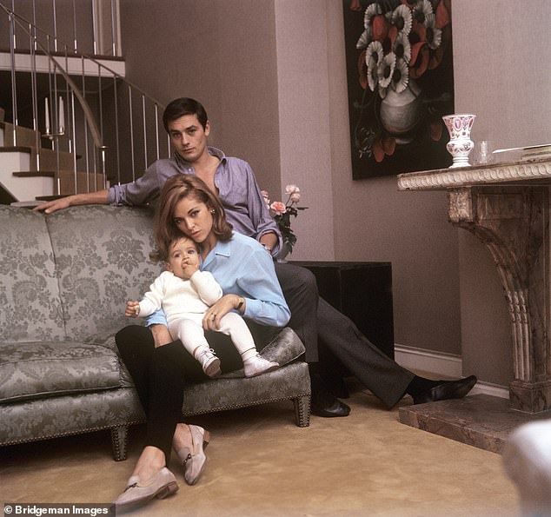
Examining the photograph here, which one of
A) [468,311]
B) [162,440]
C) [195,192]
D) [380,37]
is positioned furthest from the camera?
[380,37]

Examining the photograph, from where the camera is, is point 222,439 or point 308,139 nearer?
point 222,439

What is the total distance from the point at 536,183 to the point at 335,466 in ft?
4.13

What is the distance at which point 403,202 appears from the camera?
12.9 feet

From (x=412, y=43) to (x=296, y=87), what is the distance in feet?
2.73

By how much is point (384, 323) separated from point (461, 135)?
1.16 metres

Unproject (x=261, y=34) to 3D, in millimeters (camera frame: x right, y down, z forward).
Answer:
(-88, -1379, 4426)

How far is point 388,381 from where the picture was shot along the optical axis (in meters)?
2.98

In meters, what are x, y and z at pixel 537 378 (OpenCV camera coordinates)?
(1.00, 0.46, 2.73)

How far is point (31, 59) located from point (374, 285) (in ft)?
14.0

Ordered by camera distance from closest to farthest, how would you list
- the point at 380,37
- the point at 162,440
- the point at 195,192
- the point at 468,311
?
1. the point at 162,440
2. the point at 195,192
3. the point at 468,311
4. the point at 380,37

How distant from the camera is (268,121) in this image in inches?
174

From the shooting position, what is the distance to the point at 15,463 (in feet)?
8.26

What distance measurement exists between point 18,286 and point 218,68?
2.60m

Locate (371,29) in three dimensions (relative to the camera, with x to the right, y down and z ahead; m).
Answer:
(0.54, -1.28, 4.02)

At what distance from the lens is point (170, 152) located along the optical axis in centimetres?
627

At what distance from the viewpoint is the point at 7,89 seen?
7.18 meters

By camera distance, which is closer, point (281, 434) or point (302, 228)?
point (281, 434)

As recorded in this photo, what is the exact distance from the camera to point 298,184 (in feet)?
14.3

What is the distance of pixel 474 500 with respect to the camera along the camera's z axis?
201cm

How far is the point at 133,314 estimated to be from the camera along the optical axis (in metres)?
2.48

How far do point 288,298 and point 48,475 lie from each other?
1111 mm

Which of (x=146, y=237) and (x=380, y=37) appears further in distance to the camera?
(x=380, y=37)
